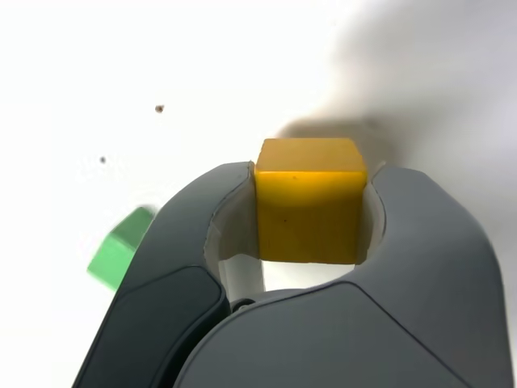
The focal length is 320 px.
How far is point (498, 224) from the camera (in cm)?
18.7
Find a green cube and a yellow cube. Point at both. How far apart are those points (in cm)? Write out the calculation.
Green cube: pixel (119, 250), depth ≈ 19.2 cm
Yellow cube: pixel (310, 198), depth ≈ 10.9 cm
Gap across the image ≈ 10.7 cm
Depth gap = 19.2 − 10.9 = 8.3 cm
Straight-line distance = √(gap across the image² + depth gap²) = √(10.7² + 8.3²) = 13.5 cm
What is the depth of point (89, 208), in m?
0.232
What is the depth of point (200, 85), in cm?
18.2
